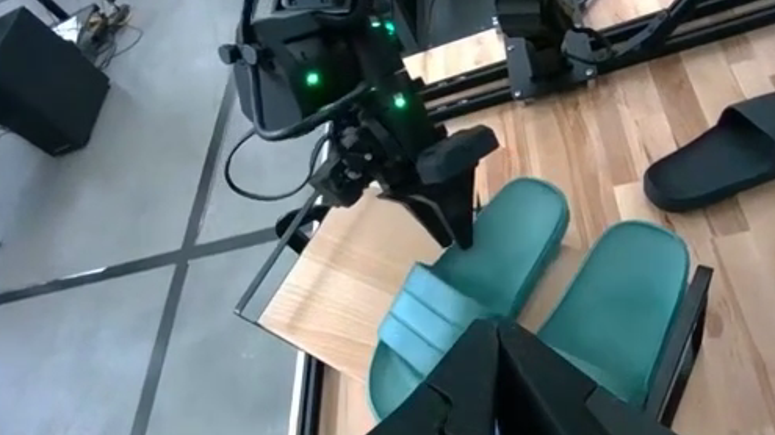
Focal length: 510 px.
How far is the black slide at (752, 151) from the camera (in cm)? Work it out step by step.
Physical span ≈ 9.5 cm
Edges: (734, 105), (765, 182)
Apparent span = √((765 − 734)² + (182 − 105)²) = 83 px
Depth = focal length × physical span ÷ apparent span = 510 × 9.5 ÷ 83 = 58.4 cm
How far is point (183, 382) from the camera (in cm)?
186.1
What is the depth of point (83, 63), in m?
3.144
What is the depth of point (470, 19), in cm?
200.7
